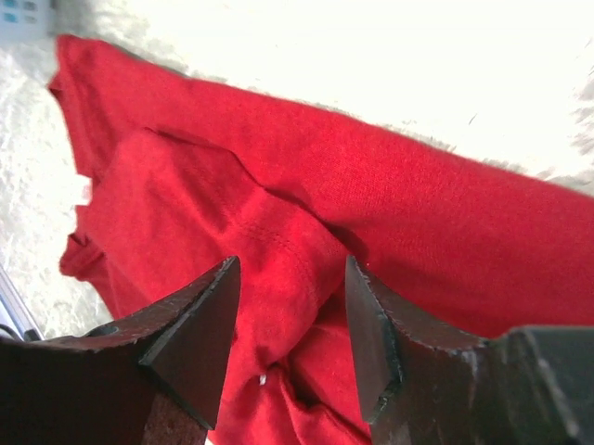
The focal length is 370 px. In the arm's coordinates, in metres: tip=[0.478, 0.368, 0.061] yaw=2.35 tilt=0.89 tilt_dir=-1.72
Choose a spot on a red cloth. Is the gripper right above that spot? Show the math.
Red cloth: at (209, 171)
Going straight down, the gripper lands at: (322, 253)
Offset right in the image ~ -0.074 m
Offset up in the image ~ 0.033 m
Image right, in the arm's axes = (cos(yaw), sin(yaw)) = (cos(2.35), sin(2.35)) = (-0.703, 0.711)
Image up, in the arm's axes = (-sin(yaw), cos(yaw)) = (-0.711, -0.703)
Move = offset right * image right + offset up * image up = -0.074 * (-0.703, 0.711) + 0.033 * (-0.711, -0.703) = (0.029, -0.076) m
Target = tip + move = (0.478, 0.368) + (0.029, -0.076) = (0.507, 0.292) m
Distance to move = sqrt(0.029**2 + (-0.076)**2) = 0.081 m
Lined up (within 0.02 m)? 0.081 >= 0.02, so no
